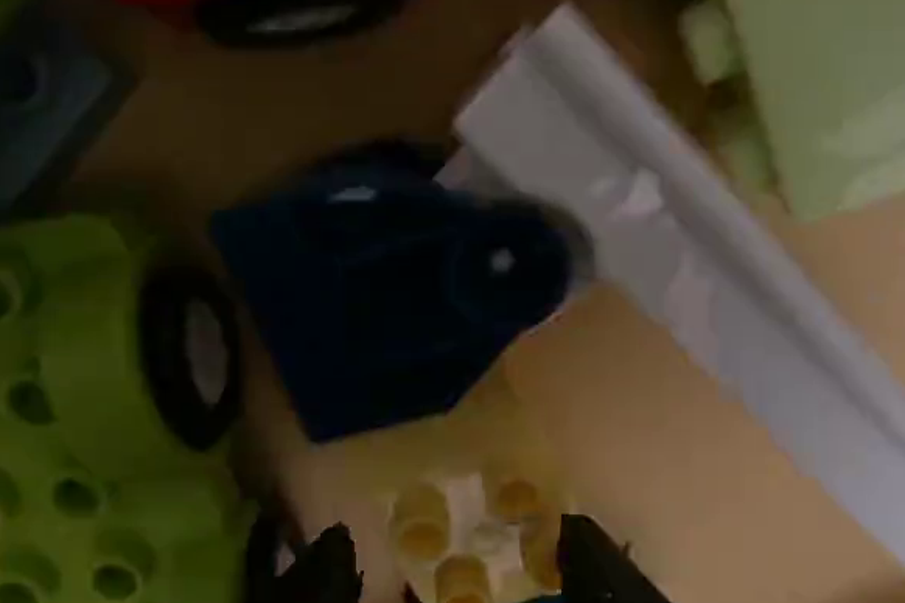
The gripper's remaining advance to be level with the yellow block seen at <492, 543> is 0.6 centimetres.
The lateral move that lines the hand up with the yellow block seen at <492, 543> is 0.5 centimetres to the right.
